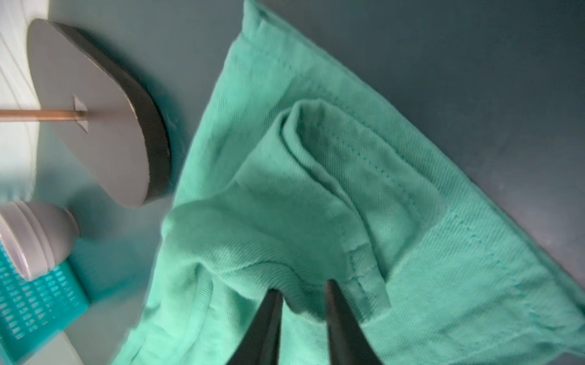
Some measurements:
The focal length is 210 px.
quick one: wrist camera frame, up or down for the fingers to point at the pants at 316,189 up
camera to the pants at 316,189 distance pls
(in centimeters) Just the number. 11.2
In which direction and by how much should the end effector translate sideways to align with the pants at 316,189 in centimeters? right: 1.1
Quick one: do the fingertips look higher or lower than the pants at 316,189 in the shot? lower
